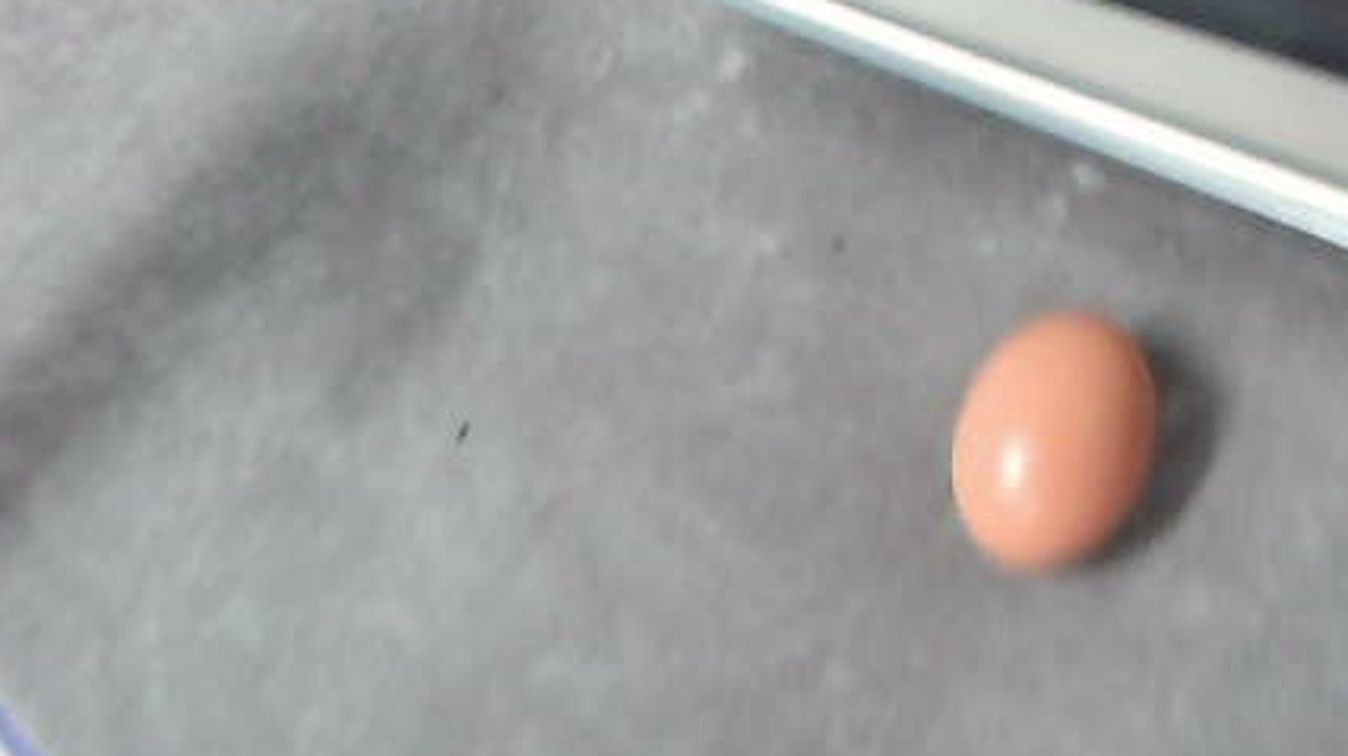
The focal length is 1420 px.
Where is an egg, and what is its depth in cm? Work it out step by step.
Position in the image: (1052, 444)
Opposite edges: (1055, 314), (1055, 567)
Span in the image = 567 - 314 = 253 px
Actual span: about 5.8 cm
Depth = focal length * actual span / span in the image = 1420 * 5.8 / 253 = 32.6 cm
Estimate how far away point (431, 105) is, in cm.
47.5
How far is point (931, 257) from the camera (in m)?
0.38
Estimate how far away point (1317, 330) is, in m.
0.33
